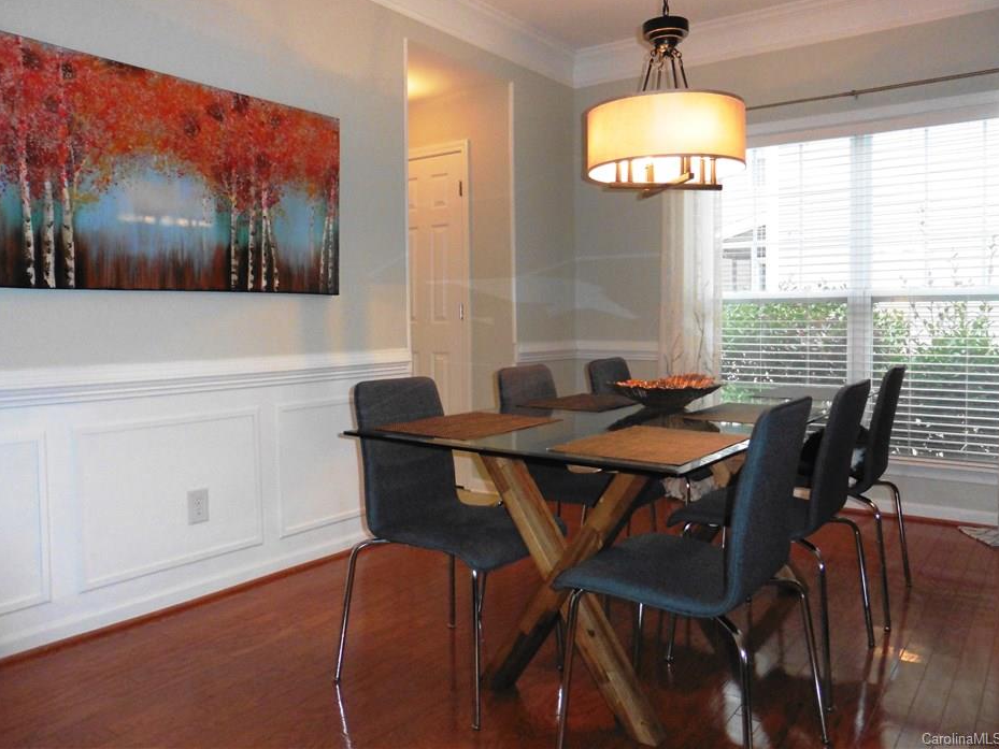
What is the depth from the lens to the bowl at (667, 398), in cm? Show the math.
Edge pixels: (614, 386), (719, 387)
True size across the line of sight ≈ 35.4 cm
Apparent size = √((719 - 614)² + (387 - 386)²) = 105 px
Focal length ≈ 760 px
Depth = focal length · true size / apparent size = 760 · 35.4 / 105 = 256.2 cm
